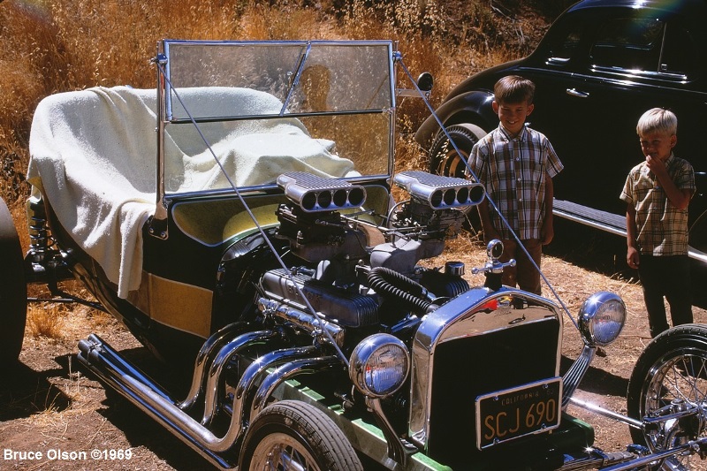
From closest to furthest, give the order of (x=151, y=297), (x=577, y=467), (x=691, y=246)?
(x=577, y=467) < (x=151, y=297) < (x=691, y=246)

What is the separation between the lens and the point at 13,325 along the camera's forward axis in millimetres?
4016

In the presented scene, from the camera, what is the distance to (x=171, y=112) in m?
3.42

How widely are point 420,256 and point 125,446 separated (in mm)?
1518

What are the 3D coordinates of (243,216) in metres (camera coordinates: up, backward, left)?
(0.08, -3.67, 0.47)

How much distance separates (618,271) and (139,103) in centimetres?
351

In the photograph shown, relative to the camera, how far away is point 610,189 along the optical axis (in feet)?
19.0

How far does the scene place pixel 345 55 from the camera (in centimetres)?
392

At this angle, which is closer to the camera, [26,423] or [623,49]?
[26,423]

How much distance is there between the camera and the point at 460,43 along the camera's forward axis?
1013cm

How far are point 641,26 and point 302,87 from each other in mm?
3010

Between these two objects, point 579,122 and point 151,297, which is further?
point 579,122

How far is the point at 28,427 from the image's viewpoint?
3.79m

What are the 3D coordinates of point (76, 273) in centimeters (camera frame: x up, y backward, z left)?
(-19, -423, 136)

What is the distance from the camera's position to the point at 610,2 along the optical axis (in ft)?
19.8

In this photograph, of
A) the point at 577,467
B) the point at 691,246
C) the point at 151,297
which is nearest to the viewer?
the point at 577,467

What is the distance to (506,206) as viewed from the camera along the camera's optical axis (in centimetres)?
415

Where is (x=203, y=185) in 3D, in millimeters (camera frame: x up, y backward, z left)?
(224, -3820, 666)

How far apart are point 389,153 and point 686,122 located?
2.25 m

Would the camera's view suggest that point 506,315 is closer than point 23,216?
Yes

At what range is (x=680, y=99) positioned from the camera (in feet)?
17.5

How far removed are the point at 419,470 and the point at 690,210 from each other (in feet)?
10.8

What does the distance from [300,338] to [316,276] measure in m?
0.25
